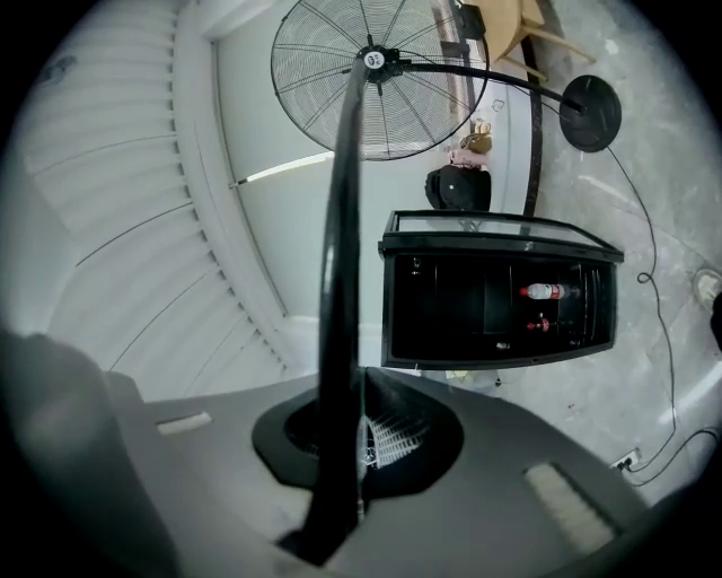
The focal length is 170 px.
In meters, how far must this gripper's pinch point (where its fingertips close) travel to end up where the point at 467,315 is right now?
0.792

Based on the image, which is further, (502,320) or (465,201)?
(465,201)

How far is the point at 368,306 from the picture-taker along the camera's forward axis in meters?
1.906

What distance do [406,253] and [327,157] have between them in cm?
115.5

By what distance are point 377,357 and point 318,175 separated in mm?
2114

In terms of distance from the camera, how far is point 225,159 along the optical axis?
1154mm

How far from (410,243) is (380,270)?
1168mm

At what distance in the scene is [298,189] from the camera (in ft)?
4.232

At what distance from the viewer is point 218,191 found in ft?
3.990

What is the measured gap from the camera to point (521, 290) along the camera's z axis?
55.5cm

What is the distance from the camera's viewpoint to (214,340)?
4.839ft

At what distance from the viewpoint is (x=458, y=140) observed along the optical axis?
2.820 ft

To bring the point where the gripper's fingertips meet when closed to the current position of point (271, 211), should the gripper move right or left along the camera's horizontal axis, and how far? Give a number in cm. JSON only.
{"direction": "left", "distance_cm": 88.0}

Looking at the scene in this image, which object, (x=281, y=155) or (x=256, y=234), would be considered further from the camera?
(x=256, y=234)

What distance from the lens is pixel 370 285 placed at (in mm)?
1730

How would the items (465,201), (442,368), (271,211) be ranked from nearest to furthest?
1. (442,368)
2. (465,201)
3. (271,211)

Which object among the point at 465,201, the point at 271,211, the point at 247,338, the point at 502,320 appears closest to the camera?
the point at 502,320

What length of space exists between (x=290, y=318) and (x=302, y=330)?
0.314m

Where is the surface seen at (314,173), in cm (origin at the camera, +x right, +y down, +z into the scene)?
(-40.2, -89.6, 119.9)

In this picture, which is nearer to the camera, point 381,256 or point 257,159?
point 381,256

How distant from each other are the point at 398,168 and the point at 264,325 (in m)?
2.319

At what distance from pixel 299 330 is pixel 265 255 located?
102.6 cm

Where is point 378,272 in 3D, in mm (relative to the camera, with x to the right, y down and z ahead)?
(136, -120, 1631)

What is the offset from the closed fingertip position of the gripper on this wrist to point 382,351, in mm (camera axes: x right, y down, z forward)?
(63, 146, 384)

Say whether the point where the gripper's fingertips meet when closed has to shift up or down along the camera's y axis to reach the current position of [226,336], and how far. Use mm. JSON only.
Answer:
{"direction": "down", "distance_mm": 551}

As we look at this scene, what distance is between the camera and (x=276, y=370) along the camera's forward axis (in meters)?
2.499

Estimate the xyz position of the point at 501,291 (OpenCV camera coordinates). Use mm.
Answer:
(633, 31, 666)
